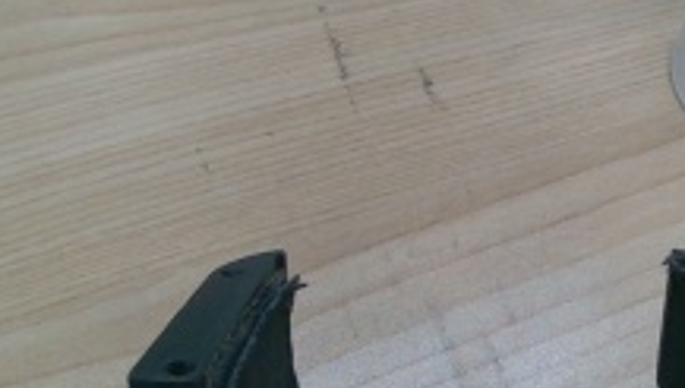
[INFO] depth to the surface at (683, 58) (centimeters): 18.8
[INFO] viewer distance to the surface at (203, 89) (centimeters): 19.8
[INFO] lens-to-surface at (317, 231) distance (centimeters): 17.1
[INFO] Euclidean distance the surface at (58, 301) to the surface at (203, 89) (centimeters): 6.9
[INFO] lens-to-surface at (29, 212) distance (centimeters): 18.2
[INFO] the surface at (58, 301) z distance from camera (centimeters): 16.8
